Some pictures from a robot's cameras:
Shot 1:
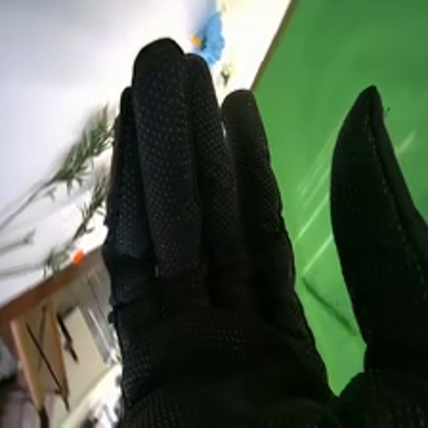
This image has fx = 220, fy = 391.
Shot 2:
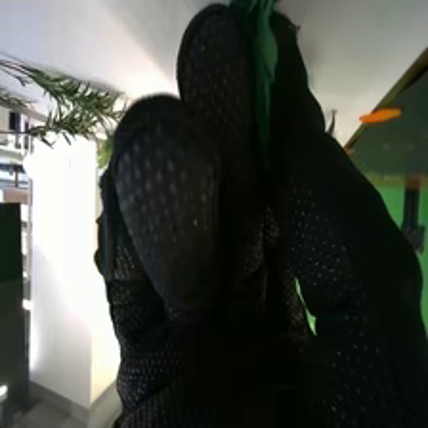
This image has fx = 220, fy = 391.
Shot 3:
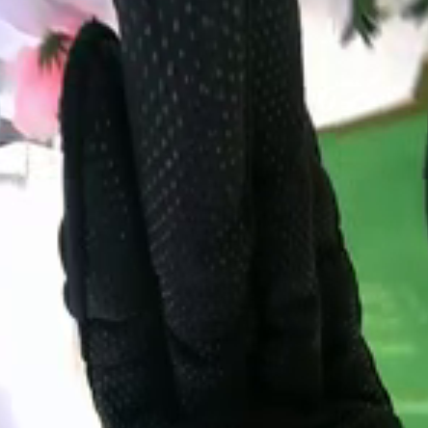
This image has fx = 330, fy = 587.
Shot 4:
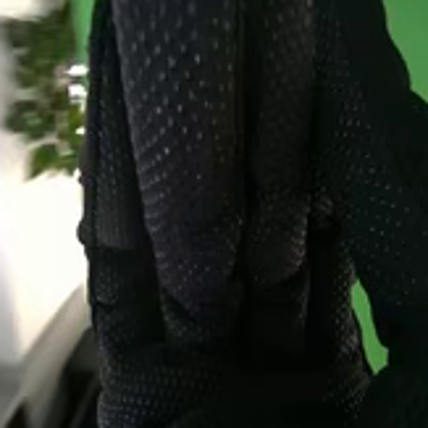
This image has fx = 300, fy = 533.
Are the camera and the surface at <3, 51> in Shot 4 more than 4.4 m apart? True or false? False.
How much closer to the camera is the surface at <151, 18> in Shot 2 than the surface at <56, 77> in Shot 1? 0.043 m.
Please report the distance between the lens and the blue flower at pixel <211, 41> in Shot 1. 0.221 m.
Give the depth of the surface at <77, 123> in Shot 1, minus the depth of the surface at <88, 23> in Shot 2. 0.065 m.
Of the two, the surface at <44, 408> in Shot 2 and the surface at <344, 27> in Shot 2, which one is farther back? The surface at <44, 408> in Shot 2.
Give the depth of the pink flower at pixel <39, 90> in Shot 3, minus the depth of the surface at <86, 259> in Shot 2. -2.559 m.
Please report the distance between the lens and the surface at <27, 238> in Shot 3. 2.906 m.
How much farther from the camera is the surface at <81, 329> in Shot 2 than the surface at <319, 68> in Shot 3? 2.514 m.
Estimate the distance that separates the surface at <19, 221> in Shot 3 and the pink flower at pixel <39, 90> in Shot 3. 3.187 m.
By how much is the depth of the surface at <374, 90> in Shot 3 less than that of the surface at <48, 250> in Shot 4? 2.715 m.
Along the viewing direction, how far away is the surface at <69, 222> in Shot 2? 2.768 m.
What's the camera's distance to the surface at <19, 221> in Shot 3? 2.935 m.
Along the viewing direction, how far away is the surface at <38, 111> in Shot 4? 2.663 m.
